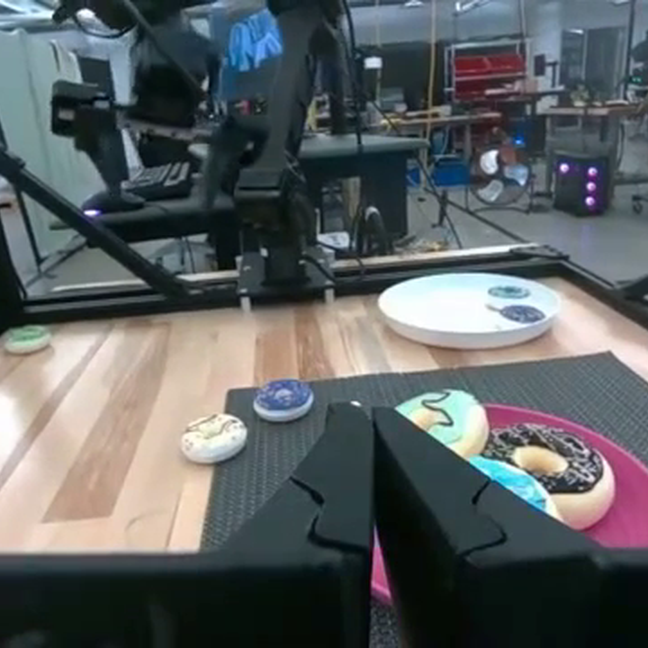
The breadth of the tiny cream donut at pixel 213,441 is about 5 cm.
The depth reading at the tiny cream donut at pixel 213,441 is 42 cm.
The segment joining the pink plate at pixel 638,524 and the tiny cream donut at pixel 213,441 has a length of 27 cm.
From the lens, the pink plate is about 31 cm away.
